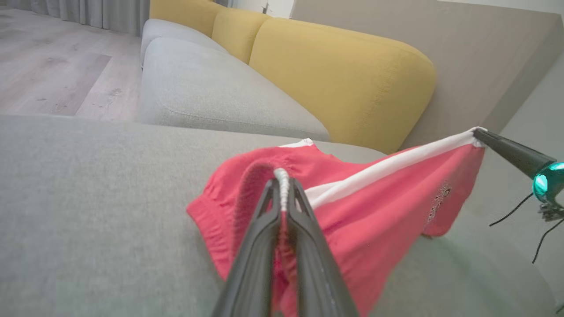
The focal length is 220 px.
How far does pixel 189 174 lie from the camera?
0.230m

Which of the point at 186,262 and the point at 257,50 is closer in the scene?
the point at 186,262

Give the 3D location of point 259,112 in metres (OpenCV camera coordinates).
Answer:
(-0.063, -0.157, 0.603)

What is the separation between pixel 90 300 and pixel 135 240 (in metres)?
0.043

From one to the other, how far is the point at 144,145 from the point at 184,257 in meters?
0.162

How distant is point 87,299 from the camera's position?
11.5 cm

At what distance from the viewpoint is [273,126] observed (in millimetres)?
599

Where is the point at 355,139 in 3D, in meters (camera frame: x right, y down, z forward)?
(0.259, -0.102, 0.756)

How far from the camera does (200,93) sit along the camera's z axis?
55.2cm

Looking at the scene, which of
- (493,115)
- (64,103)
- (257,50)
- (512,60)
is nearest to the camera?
(512,60)

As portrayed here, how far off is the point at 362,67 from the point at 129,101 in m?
1.211

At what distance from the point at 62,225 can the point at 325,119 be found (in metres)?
0.796

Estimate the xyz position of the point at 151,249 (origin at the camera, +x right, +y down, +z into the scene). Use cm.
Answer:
(-9.3, 5.8, 15.1)

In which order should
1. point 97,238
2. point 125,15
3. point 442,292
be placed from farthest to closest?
point 125,15 > point 442,292 > point 97,238

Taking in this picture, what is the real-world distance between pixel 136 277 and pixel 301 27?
1201mm

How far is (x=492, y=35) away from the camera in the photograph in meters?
0.659

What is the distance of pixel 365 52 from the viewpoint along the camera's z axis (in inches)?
28.31

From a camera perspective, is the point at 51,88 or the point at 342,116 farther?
the point at 51,88

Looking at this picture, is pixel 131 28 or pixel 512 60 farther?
pixel 131 28

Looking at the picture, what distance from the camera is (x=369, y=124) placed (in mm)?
730

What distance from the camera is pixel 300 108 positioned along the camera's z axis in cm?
81.3

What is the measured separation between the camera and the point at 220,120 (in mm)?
522

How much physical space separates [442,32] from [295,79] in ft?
1.969
